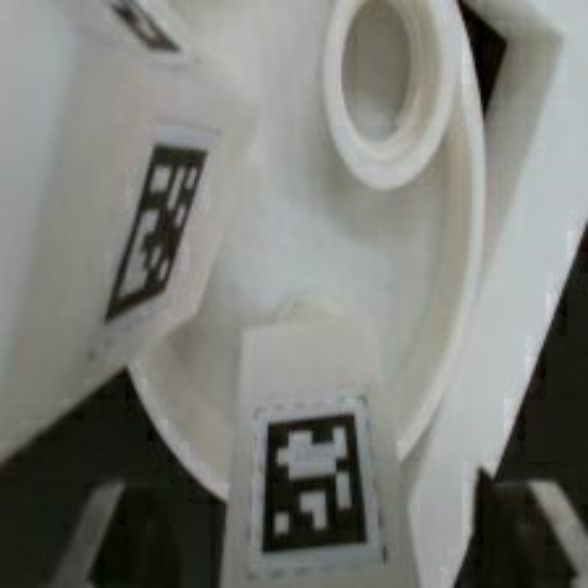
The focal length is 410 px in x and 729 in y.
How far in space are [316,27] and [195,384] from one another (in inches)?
2.87

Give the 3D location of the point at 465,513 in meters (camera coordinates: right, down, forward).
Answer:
(0.050, 0.037, 0.123)

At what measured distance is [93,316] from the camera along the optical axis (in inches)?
2.66

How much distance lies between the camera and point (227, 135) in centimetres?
9.5

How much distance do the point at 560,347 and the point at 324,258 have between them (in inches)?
3.41

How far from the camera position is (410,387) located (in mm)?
125

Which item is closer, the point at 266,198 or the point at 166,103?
the point at 166,103

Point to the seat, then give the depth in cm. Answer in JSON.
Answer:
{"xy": [452, 290], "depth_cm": 12.0}

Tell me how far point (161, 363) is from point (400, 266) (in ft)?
0.25

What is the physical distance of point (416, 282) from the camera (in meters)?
0.13

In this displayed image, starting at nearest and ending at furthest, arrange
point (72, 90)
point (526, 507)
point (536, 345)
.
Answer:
1. point (72, 90)
2. point (526, 507)
3. point (536, 345)

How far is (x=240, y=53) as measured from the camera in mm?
121

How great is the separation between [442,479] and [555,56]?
70 mm

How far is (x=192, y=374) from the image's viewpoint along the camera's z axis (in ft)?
0.44

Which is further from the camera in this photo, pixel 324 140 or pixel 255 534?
pixel 324 140

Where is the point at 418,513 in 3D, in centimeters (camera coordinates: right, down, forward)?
(3.6, 3.8, 12.4)

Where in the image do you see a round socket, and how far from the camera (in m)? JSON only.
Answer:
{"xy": [389, 106], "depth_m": 0.126}

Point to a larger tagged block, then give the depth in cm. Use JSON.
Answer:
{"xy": [158, 232], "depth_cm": 8.0}

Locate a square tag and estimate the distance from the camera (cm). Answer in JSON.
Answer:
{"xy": [316, 479], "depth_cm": 8.7}

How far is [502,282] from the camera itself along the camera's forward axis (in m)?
0.11

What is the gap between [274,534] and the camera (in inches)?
3.19
